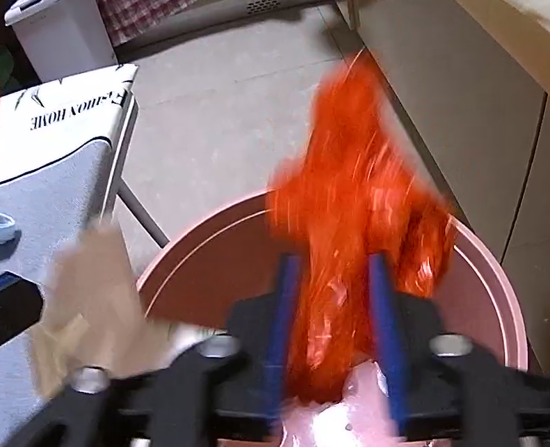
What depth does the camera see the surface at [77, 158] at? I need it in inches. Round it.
13 in
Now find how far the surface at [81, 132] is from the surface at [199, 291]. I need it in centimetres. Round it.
18 cm
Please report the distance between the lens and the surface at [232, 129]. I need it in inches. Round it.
33 in
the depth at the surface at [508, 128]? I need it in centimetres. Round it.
30 cm
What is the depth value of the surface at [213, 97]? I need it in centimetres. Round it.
93 cm
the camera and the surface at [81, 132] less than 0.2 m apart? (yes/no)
no
